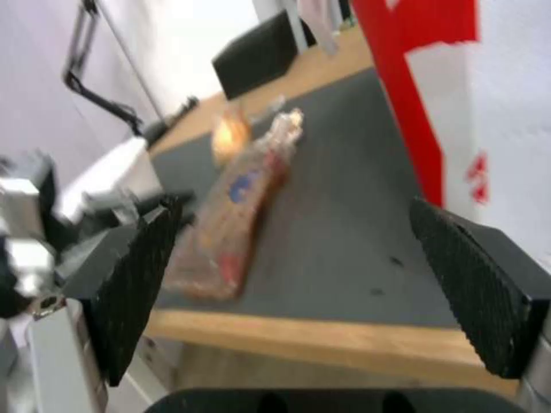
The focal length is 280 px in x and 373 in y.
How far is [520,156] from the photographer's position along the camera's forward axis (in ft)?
0.440

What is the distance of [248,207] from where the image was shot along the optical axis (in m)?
0.341

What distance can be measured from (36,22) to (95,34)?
19.9cm

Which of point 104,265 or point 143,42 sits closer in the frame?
point 104,265

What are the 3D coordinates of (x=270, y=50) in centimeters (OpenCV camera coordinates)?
(-1.3, -29.3, 69.0)

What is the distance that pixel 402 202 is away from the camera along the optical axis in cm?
27.2

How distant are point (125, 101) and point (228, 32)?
0.498 metres

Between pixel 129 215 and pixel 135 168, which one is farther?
pixel 135 168

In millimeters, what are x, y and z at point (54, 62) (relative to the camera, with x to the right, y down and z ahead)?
(-818, -405, 1022)

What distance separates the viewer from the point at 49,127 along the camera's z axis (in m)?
1.034

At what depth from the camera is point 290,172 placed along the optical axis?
1.300 feet

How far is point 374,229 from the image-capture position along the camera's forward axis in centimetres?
26.9

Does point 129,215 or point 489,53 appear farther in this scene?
point 129,215

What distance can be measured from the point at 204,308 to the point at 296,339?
117mm

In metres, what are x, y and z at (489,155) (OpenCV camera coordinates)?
(0.109, -0.020, 0.141)

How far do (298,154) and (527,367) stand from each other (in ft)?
1.172

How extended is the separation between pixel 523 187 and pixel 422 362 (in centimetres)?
10.2

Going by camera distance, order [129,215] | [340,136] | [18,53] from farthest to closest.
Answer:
[18,53]
[340,136]
[129,215]

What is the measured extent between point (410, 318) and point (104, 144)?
4.295 ft

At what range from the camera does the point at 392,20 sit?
0.512 feet

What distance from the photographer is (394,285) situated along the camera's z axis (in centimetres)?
22.6

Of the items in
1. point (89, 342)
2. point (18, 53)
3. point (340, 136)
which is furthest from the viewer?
point (18, 53)

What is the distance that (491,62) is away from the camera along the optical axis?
0.406ft
